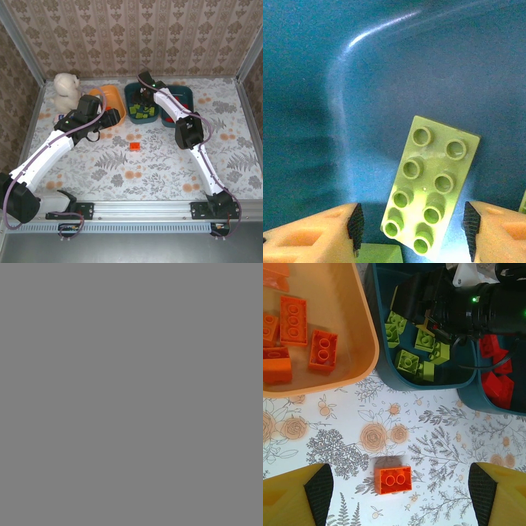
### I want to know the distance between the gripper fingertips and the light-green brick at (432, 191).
13 mm

